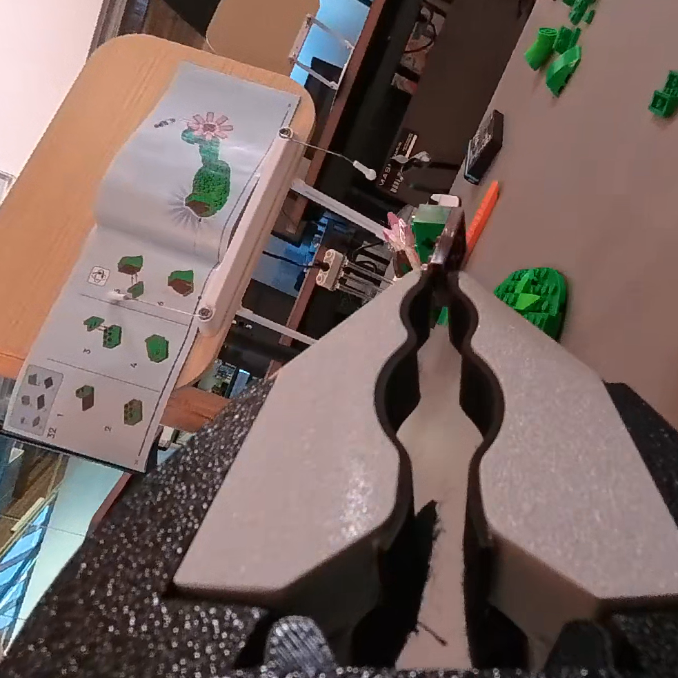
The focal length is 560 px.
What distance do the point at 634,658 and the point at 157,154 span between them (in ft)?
1.87

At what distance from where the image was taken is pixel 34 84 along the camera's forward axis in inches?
148.85

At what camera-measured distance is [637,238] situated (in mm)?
190

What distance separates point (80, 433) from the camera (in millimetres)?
511

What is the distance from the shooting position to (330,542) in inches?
2.78

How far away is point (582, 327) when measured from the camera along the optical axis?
20.5cm

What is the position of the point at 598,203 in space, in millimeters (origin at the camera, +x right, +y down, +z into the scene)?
(116, -60, 229)

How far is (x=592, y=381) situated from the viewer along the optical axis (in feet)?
0.29

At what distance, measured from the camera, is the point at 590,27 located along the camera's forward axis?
32.2cm

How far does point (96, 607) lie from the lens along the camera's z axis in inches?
2.68

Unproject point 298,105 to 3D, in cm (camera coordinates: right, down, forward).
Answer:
(-3.4, -23.6, 57.3)

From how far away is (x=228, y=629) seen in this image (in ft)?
0.21

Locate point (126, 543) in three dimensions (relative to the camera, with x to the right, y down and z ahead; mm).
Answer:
(-25, 25, 75)
